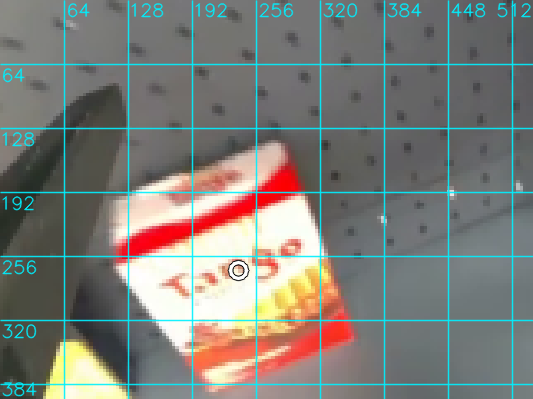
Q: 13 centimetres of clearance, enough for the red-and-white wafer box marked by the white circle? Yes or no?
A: yes
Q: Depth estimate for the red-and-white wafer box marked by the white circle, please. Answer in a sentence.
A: From the look of it, the red-and-white wafer box marked by the white circle is 32.7 centimetres from the camera.
